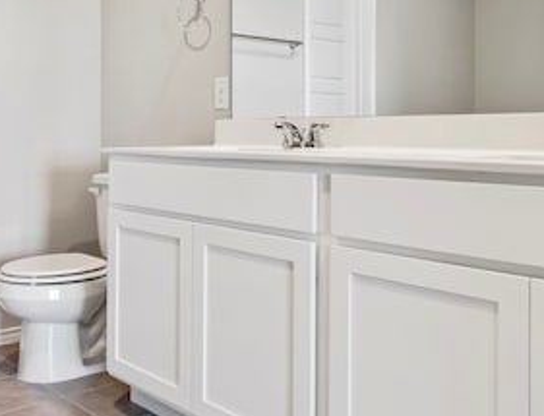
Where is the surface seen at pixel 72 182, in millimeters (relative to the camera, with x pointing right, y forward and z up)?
(-861, 2957, 106)

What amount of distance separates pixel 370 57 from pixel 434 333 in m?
0.91

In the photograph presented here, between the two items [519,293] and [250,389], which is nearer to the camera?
[519,293]

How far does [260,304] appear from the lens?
1683mm

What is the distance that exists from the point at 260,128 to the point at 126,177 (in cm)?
49

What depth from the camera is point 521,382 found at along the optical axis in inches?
49.5

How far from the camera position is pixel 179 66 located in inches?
104

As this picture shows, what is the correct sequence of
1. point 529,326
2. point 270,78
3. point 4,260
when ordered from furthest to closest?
point 4,260 → point 270,78 → point 529,326

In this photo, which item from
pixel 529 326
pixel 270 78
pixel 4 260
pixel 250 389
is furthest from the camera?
pixel 4 260

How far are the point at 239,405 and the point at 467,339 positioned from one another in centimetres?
64

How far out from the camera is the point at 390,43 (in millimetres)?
1954

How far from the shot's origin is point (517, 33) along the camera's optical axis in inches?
67.9

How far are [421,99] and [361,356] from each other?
74 cm

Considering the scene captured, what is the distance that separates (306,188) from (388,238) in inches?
9.0

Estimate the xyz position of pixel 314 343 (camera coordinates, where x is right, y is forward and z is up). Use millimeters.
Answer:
(82, 1569, -284)

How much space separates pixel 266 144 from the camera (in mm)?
2307

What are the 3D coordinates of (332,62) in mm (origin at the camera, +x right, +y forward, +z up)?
(170, 2090, 427)

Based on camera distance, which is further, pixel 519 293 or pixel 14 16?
pixel 14 16

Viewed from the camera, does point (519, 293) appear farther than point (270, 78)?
No

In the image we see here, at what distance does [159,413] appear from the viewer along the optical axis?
2.17 meters

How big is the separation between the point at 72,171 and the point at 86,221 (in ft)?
0.76

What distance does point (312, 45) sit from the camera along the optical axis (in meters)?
2.14

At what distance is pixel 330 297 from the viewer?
5.02ft
